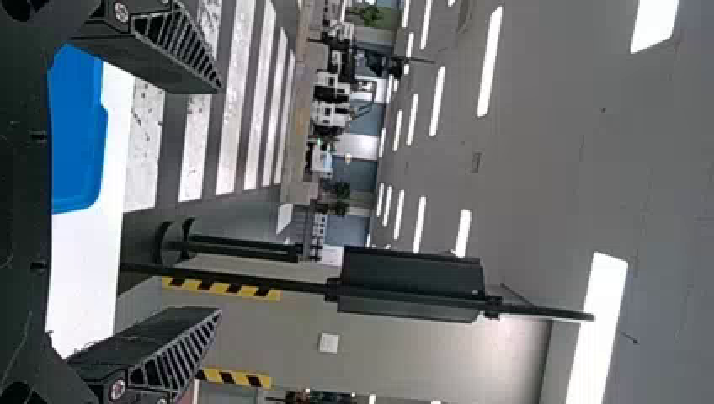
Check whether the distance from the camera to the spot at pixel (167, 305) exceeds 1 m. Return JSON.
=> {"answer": true}
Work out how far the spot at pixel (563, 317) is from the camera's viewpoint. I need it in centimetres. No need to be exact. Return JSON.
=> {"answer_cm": 168}
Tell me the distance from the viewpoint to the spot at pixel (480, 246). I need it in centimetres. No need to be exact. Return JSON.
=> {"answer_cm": 376}
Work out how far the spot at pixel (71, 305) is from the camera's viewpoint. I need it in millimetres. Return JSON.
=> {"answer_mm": 494}
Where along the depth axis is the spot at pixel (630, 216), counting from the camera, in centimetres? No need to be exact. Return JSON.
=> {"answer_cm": 192}
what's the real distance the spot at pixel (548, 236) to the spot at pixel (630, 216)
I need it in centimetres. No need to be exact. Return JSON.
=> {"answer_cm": 74}
